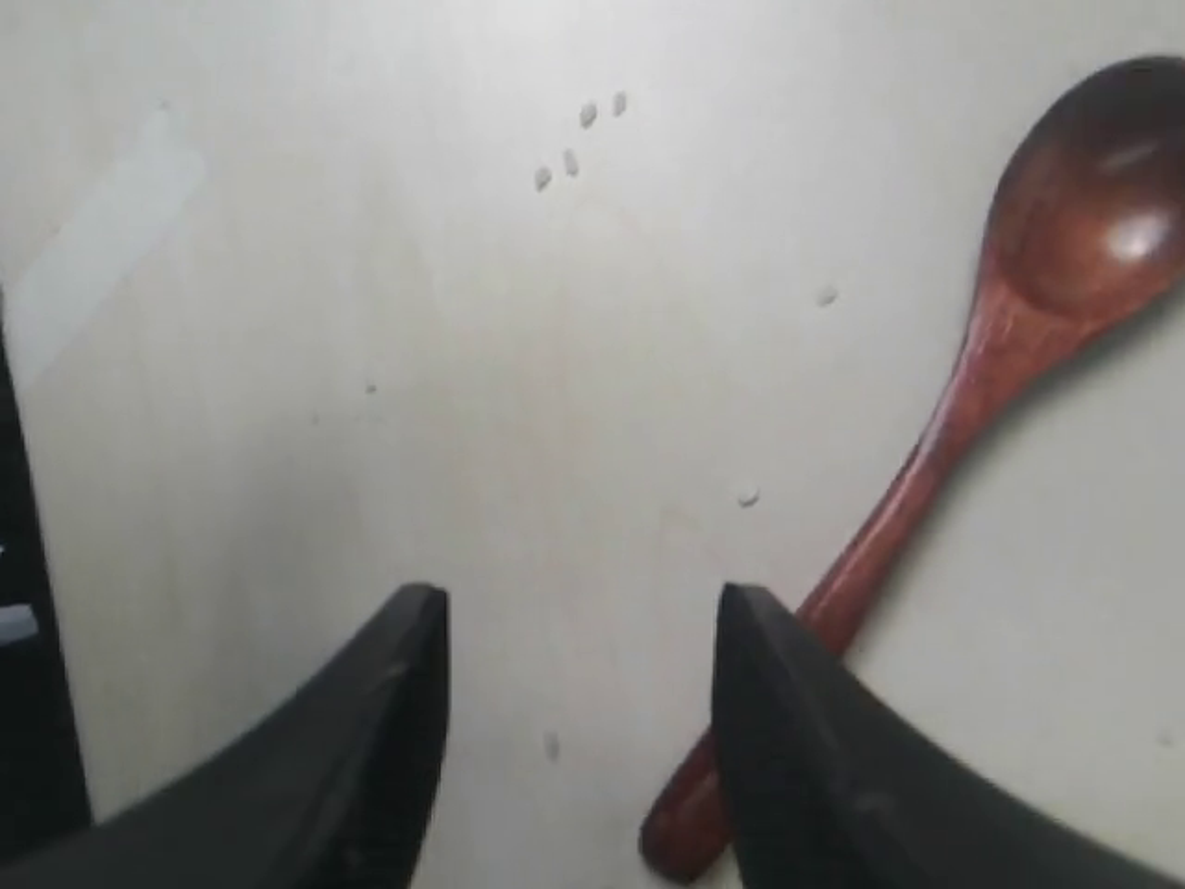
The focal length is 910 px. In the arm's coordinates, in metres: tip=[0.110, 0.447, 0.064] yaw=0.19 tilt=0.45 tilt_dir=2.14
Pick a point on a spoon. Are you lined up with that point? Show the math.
Spoon: pixel (1084, 239)
Going straight down, the gripper lands at: (638, 584)
Error right in the picture ≈ 0.084 m
Error up in the picture ≈ 0.069 m
Picture right, in the arm's axes = (cos(yaw), sin(yaw)) = (cos(0.19), sin(0.19)) = (0.982, 0.189)
Picture up, in the arm's axes = (-sin(yaw), cos(yaw)) = (-0.189, 0.982)
Move = error right × picture right + error up × picture up = 0.084 × (0.982, 0.189) + 0.069 × (-0.189, 0.982) = (0.069, 0.084) m
Goal = tip + move = (0.110, 0.447) + (0.069, 0.084) = (0.179, 0.531) m
Distance to move = √(0.069² + 0.084²) = 0.109 m
Lined up (within 0.02 m)? 0.109 ≥ 0.02, so no
